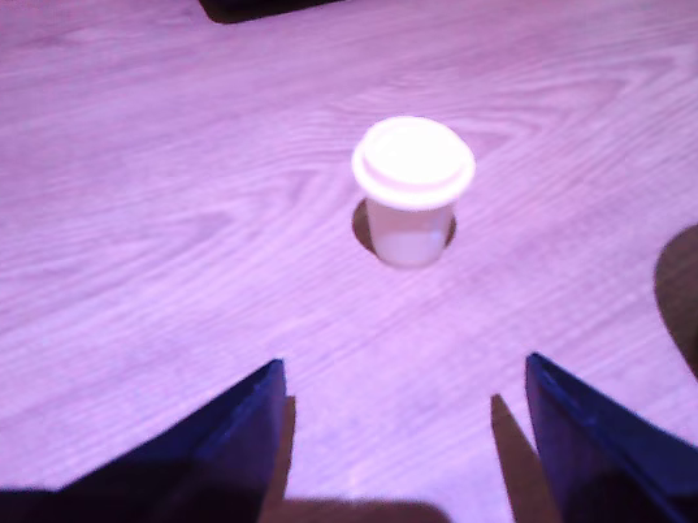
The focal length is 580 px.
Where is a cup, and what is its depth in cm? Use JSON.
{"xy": [415, 167], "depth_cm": 16.9}
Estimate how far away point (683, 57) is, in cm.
29.1
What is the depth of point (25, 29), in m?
0.308
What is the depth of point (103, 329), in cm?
18.3
